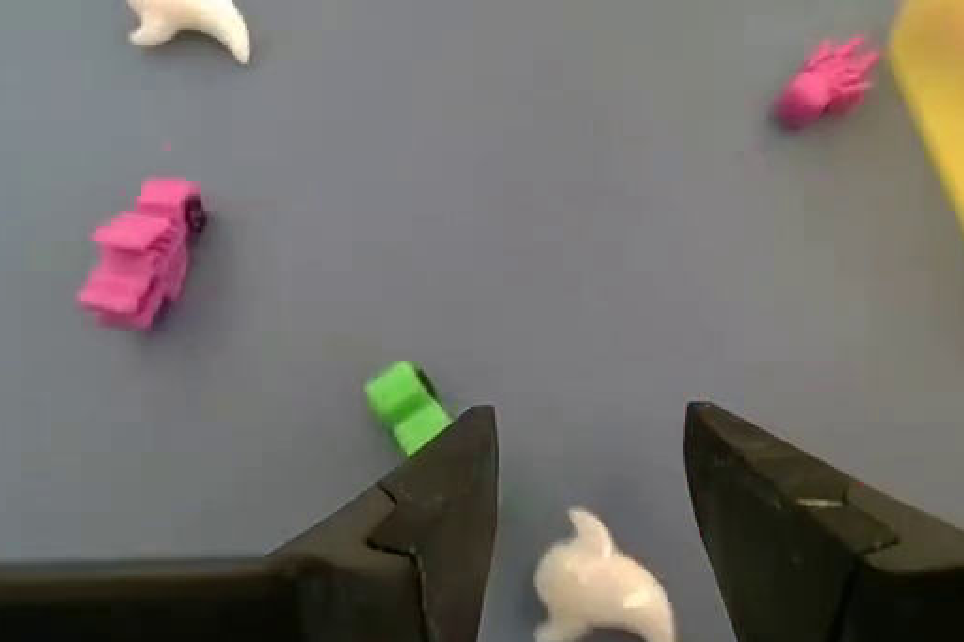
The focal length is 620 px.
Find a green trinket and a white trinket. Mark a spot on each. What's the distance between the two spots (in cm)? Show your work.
Green trinket: pixel (407, 407), depth ≈ 12.1 cm
White trinket: pixel (603, 592), depth ≈ 11.5 cm
Offset in the image plane ≈ 5.1 cm
Depth offset = 12.1 - 11.5 = 0.6 cm
Total distance = √(offset in the image plane² + depth offset²) = √(5.1² + 0.6²) = 5.1 cm
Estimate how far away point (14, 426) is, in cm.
12.1
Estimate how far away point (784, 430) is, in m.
0.140
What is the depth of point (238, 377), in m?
0.129
